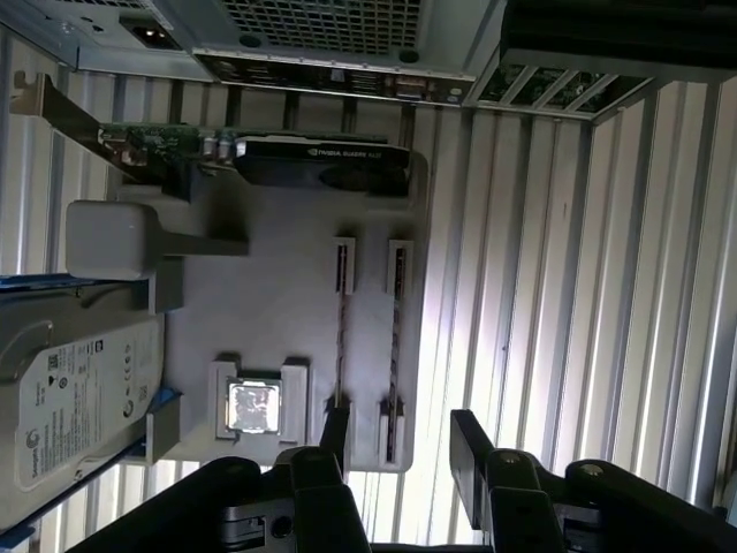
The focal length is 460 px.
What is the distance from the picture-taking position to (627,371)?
1.019 ft

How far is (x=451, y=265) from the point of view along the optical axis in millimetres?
307

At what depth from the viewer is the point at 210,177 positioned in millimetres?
300

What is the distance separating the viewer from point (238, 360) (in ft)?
1.000

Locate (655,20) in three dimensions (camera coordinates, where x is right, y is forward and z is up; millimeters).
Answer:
(100, 157, 91)

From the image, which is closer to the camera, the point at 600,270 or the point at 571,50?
the point at 571,50

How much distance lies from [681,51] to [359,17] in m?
0.127

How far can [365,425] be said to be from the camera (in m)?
0.307

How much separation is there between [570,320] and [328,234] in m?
0.174

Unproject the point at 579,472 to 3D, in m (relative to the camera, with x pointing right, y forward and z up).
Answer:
(0.051, 0.109, -0.046)

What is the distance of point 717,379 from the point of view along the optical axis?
31.1cm

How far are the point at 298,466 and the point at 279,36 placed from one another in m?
0.205

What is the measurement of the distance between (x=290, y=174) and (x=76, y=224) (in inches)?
4.32

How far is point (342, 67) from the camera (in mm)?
249

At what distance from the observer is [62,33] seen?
27.4 centimetres

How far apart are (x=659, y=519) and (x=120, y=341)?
25.8cm

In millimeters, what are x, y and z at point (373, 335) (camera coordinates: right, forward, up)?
(3, 304, -36)

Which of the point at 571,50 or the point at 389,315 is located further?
the point at 389,315

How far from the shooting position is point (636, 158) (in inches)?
11.82

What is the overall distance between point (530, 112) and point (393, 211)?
108mm

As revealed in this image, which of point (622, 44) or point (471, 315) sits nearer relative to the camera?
point (622, 44)
